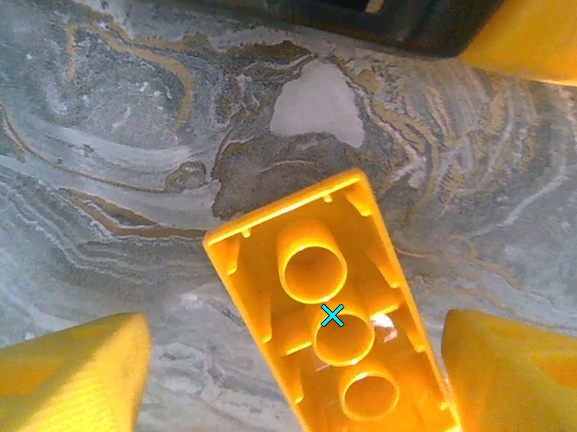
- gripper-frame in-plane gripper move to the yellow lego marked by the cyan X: Right: 0.008 m and up: 0.011 m.
